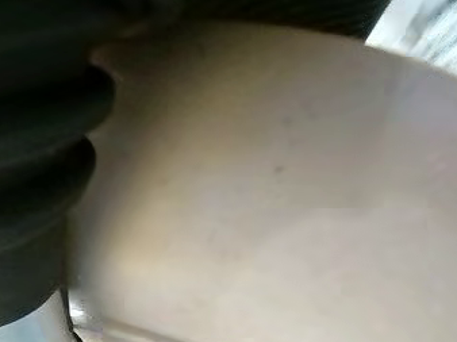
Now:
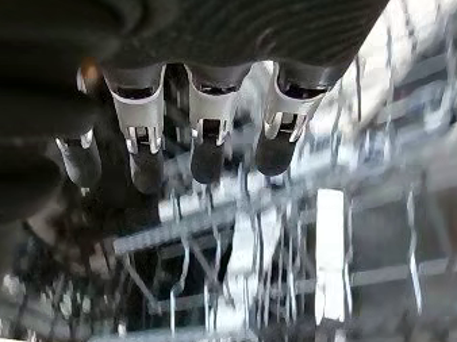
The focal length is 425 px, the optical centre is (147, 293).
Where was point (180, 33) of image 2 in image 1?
on the gripper
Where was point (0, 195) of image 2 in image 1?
on the gripper
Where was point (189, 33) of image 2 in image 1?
on the gripper
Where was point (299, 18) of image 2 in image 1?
on the gripper
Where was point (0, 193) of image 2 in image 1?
on the gripper
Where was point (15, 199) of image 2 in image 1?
on the gripper
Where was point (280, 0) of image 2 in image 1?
on the gripper
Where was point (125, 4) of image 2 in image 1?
on the gripper
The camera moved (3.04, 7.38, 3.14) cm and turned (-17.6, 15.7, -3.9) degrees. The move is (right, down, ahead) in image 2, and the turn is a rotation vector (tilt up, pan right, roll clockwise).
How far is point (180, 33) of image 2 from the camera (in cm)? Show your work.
In image 1: it moves with the camera, so can't triangulate
Depth ≈ 6.7 cm
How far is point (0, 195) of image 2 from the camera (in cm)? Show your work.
In image 1: it moves with the camera, so can't triangulate
Depth ≈ 6.1 cm
